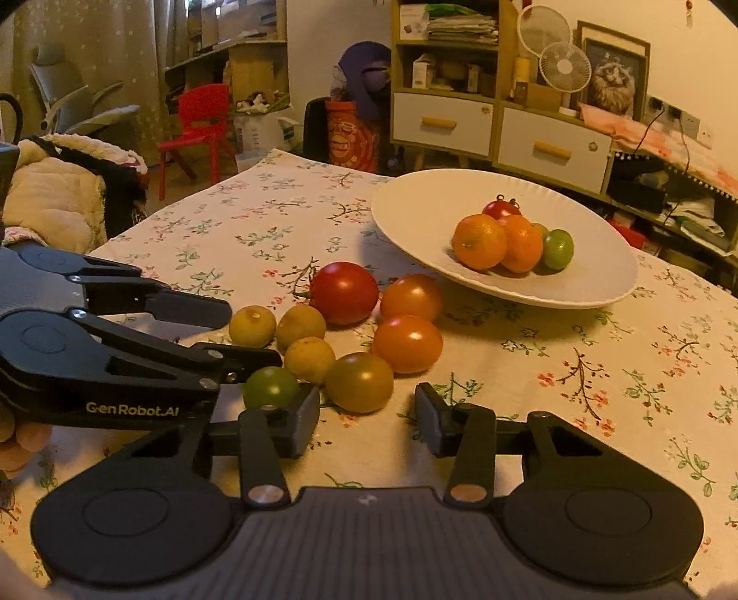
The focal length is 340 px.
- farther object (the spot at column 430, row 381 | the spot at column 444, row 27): The spot at column 444, row 27
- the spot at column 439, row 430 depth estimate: 10 centimetres
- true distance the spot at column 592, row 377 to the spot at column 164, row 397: 20 centimetres
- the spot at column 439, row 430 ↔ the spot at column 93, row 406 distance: 11 centimetres
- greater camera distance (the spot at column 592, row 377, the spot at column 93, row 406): The spot at column 592, row 377
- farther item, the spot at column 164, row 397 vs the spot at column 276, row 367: The spot at column 276, row 367
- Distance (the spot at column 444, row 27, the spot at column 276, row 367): 116 centimetres
